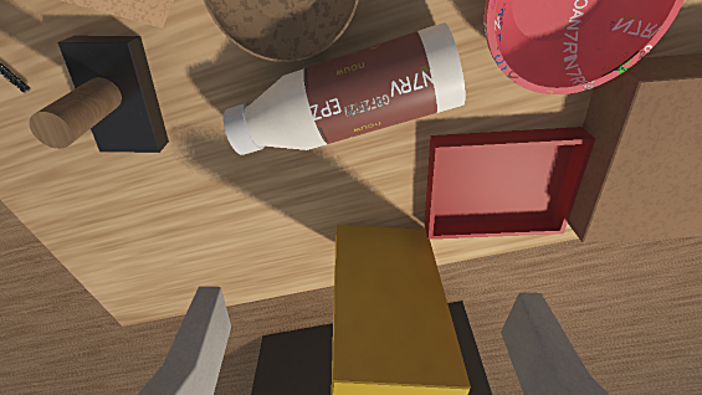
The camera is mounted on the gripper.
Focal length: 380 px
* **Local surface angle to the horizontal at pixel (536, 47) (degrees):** 36 degrees
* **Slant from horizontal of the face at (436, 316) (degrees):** 90 degrees
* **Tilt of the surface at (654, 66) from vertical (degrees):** 0 degrees
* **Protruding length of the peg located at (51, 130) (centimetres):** 5.2 cm
